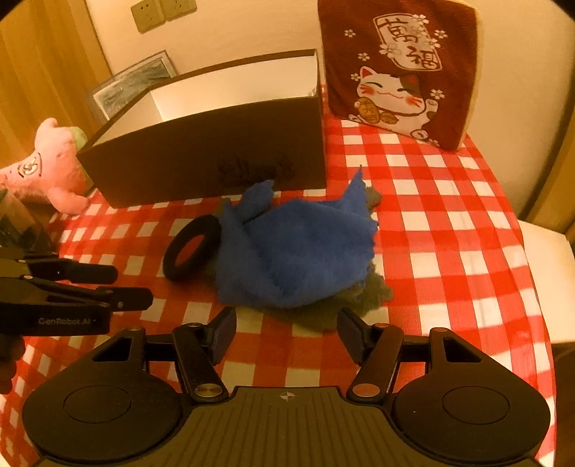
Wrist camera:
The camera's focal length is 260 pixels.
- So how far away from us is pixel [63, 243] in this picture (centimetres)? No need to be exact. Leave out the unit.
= 35
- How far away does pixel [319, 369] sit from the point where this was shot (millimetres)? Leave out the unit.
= 192
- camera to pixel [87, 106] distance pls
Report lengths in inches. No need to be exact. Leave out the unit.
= 18
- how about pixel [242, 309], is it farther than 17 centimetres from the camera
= yes
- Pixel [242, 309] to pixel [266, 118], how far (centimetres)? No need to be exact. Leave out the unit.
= 18
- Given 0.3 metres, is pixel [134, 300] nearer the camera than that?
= yes
